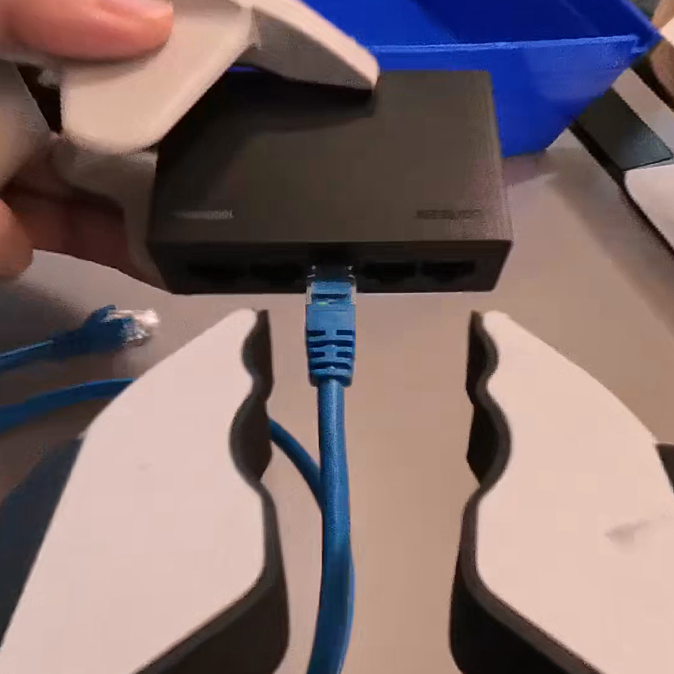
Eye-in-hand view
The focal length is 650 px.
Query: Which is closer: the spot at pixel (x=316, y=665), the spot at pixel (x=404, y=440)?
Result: spot at pixel (x=316, y=665)
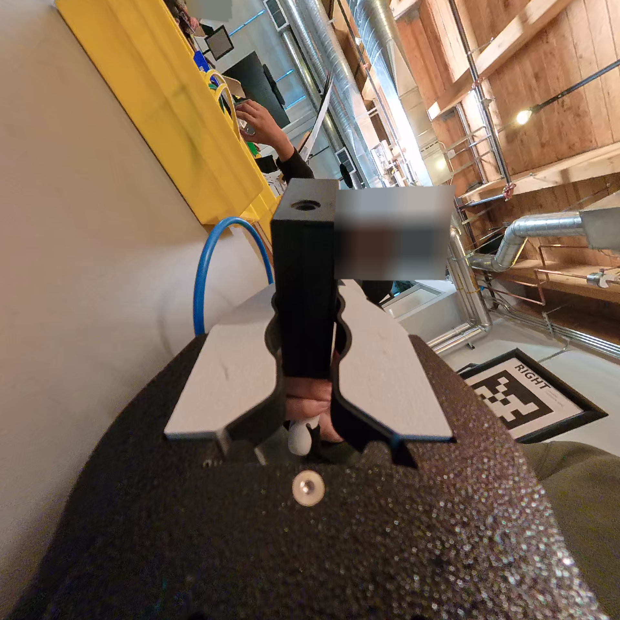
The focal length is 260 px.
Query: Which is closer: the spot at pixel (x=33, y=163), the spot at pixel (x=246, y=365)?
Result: spot at pixel (x=246, y=365)
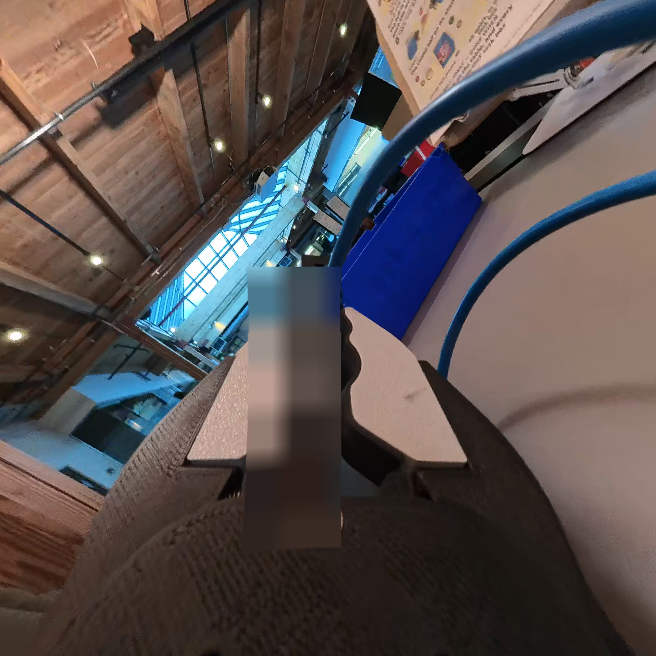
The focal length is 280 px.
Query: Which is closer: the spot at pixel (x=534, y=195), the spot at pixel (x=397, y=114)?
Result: spot at pixel (x=534, y=195)
